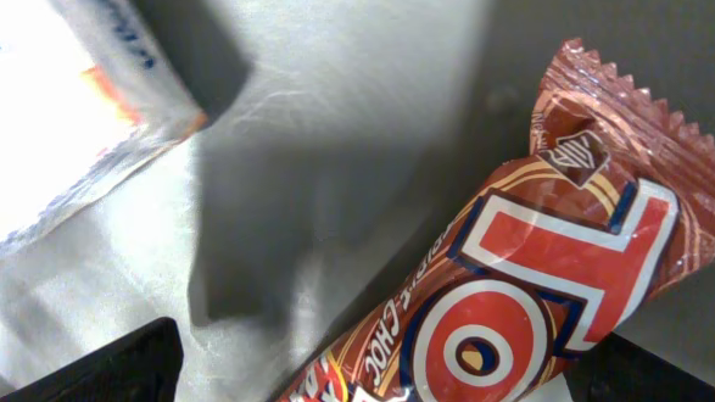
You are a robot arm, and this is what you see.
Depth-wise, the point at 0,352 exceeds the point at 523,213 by 1.8 in.
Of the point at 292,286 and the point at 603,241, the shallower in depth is the point at 603,241.
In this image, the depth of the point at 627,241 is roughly 2.5 in.
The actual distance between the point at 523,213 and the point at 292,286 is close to 2.3 in.
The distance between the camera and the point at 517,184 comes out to 2.7 in.
